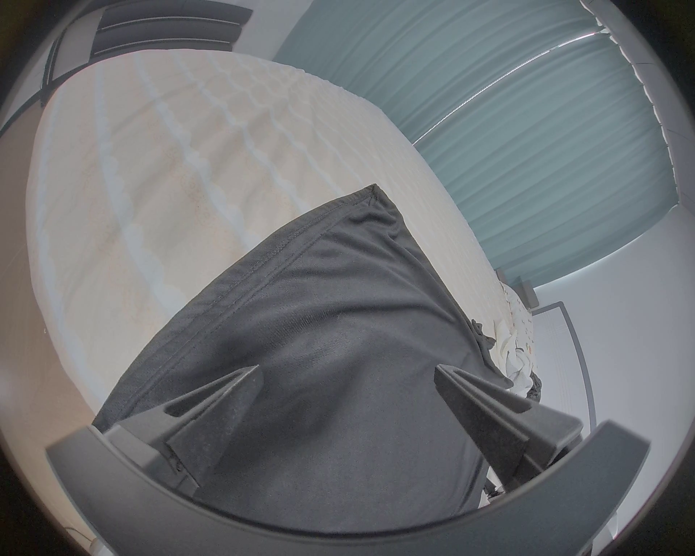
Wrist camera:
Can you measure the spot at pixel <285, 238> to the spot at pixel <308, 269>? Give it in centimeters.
Just about 3.5 centimeters.
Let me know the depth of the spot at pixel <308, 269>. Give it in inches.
6.5 inches.
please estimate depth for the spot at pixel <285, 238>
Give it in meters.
Approximately 0.163 meters.
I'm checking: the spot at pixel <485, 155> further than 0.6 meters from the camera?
Yes
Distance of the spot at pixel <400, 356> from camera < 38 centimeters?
Yes
